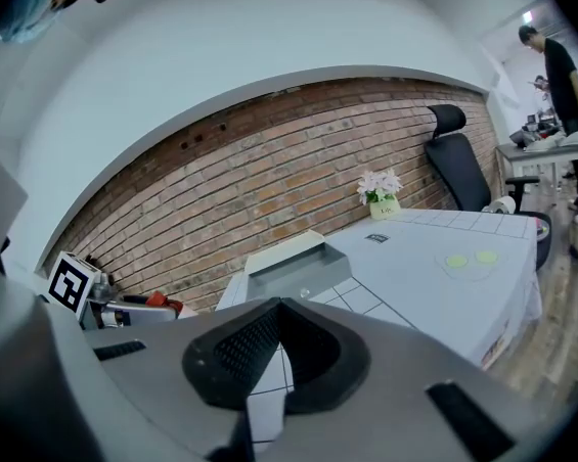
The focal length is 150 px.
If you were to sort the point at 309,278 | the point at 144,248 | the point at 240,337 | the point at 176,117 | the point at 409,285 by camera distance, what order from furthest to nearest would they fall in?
the point at 144,248
the point at 176,117
the point at 309,278
the point at 409,285
the point at 240,337

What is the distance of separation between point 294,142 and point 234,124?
0.895 feet

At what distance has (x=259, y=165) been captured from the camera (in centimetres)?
60.2

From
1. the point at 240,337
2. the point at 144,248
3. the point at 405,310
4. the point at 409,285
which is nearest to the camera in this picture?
the point at 240,337

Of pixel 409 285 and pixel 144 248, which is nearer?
pixel 409 285

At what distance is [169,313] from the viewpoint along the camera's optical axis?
0.163 meters

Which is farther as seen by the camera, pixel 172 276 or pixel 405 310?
pixel 172 276

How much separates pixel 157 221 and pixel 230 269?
16.59 inches

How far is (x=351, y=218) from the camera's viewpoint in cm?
68.2

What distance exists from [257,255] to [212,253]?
258 mm

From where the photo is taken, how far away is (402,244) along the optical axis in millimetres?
361

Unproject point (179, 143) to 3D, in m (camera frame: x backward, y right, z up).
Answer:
(-0.540, -0.489, 0.394)

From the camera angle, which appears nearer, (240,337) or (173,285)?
(240,337)

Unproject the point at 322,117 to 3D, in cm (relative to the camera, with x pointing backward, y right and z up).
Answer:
(-59.9, 16.0, 51.6)

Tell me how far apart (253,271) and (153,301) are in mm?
263

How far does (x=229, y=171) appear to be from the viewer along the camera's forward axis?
0.591m

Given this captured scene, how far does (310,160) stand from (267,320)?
0.651 metres

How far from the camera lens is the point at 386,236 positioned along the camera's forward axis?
0.441 meters

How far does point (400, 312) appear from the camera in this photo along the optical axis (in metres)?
0.194

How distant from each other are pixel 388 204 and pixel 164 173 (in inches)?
38.13

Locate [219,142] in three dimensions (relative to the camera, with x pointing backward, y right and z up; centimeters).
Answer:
(-56.6, -29.4, 38.0)

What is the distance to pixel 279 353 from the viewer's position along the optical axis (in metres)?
0.210

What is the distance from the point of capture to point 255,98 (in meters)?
0.550
